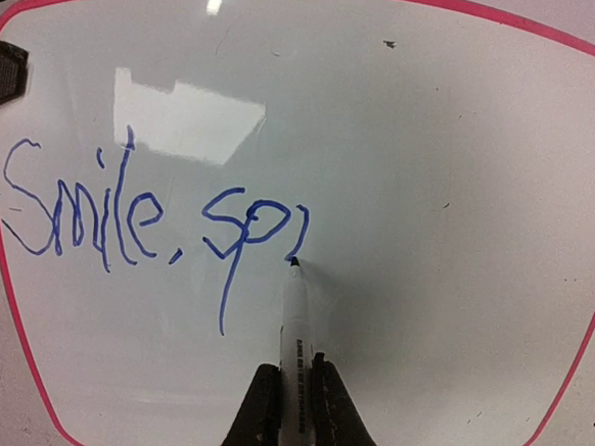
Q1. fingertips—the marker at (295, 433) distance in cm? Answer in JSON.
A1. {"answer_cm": 2.5}

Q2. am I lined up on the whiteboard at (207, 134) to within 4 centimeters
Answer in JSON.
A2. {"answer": false}

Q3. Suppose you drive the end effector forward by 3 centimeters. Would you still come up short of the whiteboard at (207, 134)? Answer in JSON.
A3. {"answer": true}

